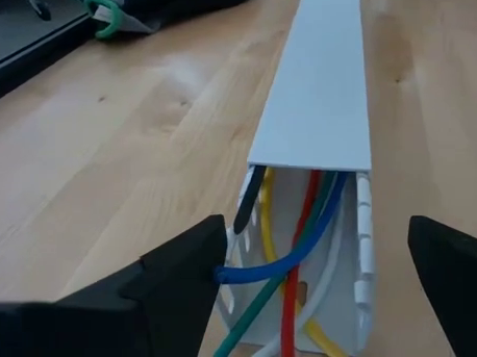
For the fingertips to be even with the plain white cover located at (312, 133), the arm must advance 3.9cm.
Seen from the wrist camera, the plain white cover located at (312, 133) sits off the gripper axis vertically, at 2.3cm up.
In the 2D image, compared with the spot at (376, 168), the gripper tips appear lower.
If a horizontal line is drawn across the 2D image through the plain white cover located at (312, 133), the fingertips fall below it.
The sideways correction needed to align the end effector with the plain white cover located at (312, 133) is 0.1cm left.
